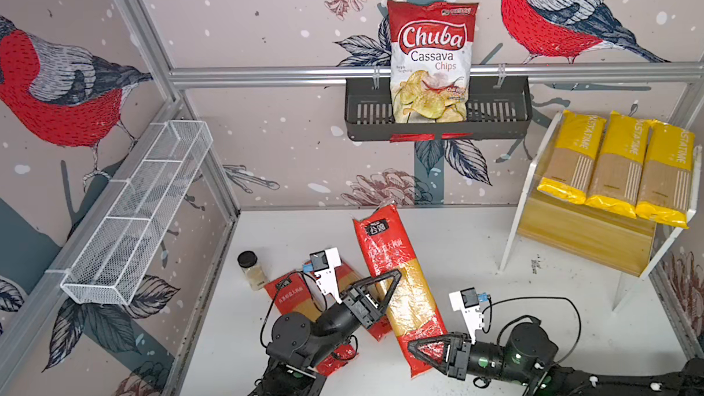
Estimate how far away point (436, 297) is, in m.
0.722
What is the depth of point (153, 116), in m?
0.927
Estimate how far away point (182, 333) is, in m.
1.028
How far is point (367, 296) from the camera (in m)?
0.660
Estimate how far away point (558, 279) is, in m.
1.079
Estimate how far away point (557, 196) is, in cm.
78.1
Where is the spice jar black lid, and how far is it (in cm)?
(246, 259), 100.1 cm
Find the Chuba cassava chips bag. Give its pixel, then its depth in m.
(429, 71), 0.878 m
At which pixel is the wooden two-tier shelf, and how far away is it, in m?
(582, 229), 0.989 m
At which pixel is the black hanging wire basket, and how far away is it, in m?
(500, 107), 0.962 m
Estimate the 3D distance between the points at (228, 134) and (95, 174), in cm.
37.4
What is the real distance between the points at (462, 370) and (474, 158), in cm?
68.0
